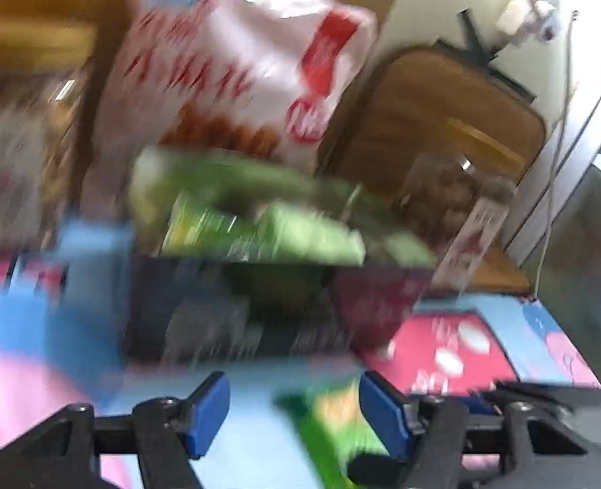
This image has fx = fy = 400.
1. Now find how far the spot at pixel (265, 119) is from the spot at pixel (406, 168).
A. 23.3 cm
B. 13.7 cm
A
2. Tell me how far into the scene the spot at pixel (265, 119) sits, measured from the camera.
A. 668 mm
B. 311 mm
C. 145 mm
B
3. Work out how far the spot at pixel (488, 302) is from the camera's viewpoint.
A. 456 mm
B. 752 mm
A
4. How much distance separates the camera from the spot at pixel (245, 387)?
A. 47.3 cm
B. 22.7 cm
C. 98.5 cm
B
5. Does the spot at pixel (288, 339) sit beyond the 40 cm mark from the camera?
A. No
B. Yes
A
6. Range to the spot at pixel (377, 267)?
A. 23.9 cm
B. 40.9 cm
A
